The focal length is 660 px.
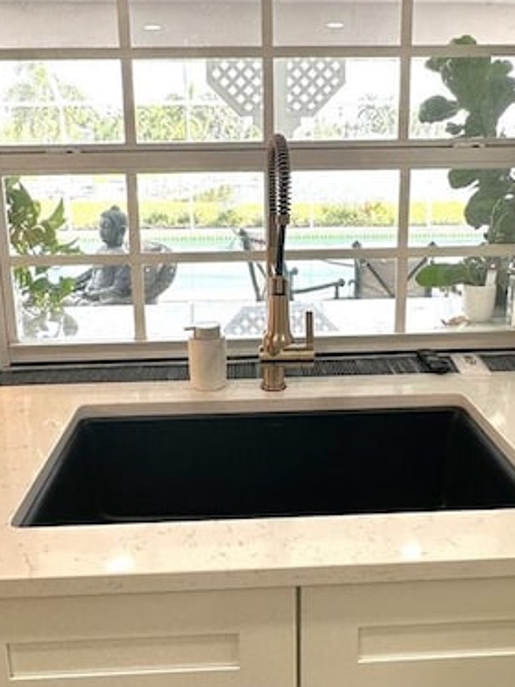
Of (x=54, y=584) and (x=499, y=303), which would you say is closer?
(x=54, y=584)

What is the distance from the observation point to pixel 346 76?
4.98 feet

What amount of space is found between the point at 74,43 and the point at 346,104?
2.11 feet

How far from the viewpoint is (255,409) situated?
1419 millimetres

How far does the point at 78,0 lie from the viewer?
1.45 m

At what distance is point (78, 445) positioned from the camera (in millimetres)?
1370

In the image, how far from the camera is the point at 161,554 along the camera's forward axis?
914 mm

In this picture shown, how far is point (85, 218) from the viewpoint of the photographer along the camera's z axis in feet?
5.19

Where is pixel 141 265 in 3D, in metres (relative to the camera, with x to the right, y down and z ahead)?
(-0.28, -0.20, 1.61)

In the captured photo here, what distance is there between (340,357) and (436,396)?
297mm

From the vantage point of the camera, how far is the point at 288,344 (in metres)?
1.46

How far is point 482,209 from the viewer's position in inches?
63.3

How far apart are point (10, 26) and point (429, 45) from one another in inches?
38.2

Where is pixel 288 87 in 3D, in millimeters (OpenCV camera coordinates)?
(76, -612, 1519)

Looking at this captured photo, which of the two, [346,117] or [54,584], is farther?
[346,117]

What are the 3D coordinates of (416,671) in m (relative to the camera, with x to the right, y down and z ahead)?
(0.23, 0.46, 0.97)

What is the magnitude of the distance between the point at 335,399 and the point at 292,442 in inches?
5.2

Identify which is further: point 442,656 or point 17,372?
point 17,372

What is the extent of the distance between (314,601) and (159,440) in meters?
0.59

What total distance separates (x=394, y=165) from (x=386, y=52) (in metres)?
0.26

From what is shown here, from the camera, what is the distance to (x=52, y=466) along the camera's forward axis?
119 cm
